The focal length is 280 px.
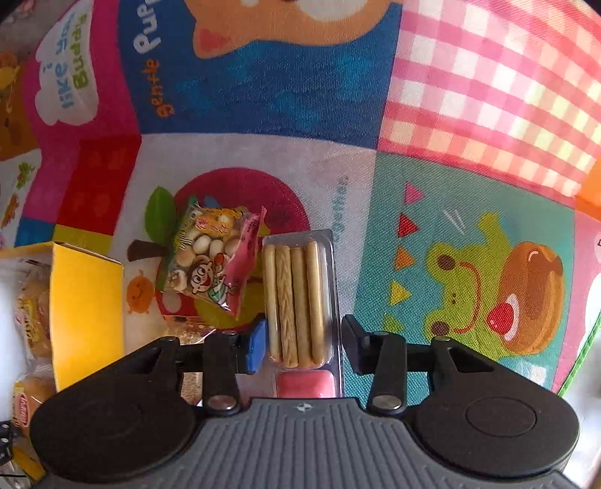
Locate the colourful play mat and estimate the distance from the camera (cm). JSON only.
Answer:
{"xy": [470, 113], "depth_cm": 14.6}

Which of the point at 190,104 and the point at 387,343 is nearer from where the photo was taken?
the point at 387,343

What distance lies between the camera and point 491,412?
4.6 centimetres

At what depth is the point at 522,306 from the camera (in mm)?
167

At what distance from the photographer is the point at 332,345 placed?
0.127 m

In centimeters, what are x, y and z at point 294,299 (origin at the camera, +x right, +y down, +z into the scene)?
(-0.5, 2.1, 13.0)

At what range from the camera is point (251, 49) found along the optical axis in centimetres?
14.0

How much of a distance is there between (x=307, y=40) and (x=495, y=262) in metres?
0.196

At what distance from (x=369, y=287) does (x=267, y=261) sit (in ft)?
0.254

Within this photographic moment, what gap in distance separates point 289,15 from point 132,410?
0.625ft

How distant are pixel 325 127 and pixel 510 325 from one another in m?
0.200

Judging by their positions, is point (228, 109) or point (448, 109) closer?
point (448, 109)

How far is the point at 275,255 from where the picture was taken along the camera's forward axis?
135 mm

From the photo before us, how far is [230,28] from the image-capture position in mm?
129

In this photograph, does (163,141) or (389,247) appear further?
(163,141)

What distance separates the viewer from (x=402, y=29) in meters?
0.114

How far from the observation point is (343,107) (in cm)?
16.7

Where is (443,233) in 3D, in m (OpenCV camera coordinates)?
(0.096, -0.015, 0.180)
